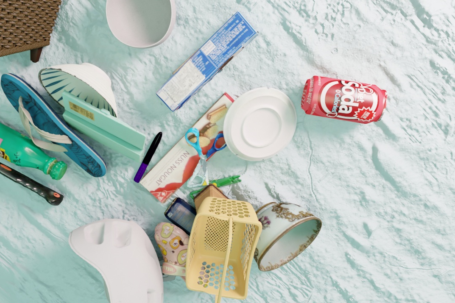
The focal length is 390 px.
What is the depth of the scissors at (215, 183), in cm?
86.0
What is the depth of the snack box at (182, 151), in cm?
82.8
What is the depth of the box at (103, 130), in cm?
81.0
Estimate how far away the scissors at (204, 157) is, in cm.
79.8
